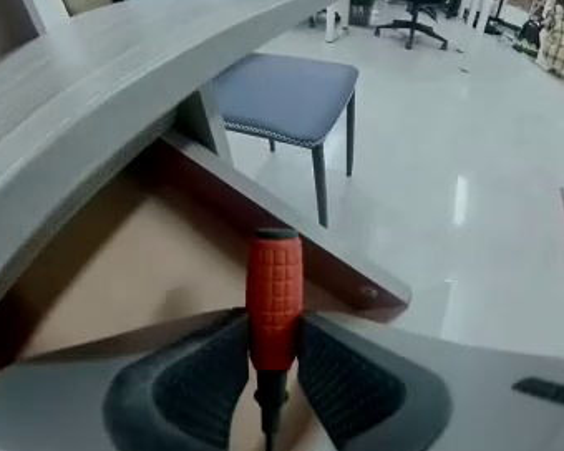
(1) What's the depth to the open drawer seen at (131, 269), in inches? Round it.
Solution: About 6 in.
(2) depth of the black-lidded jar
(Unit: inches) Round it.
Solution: Black-lidded jar not found.
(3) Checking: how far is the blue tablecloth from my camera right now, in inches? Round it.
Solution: Can't see any blue tablecloth.
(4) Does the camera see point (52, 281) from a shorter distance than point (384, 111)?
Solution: Yep.
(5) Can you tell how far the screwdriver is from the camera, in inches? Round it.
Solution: About 4 in.
